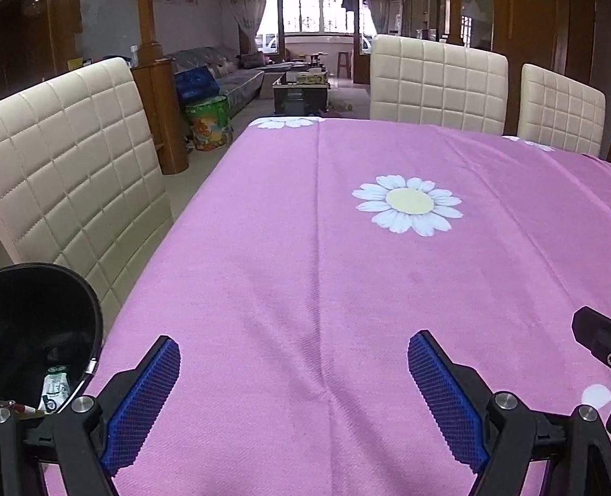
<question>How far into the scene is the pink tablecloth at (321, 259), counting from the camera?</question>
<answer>In this image, the depth of the pink tablecloth at (321, 259) is roughly 29.2 centimeters.</answer>
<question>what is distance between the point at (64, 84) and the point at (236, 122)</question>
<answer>In the real scene, the point at (64, 84) and the point at (236, 122) are separated by 310.6 centimeters, point to point.</answer>
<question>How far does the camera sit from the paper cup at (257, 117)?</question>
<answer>I can't see the paper cup here.</answer>
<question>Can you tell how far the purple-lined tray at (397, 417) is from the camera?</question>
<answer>This photo doesn't show any purple-lined tray.</answer>
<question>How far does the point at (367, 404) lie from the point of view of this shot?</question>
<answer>From where the picture was taken, the point at (367, 404) is about 18.1 centimeters away.</answer>
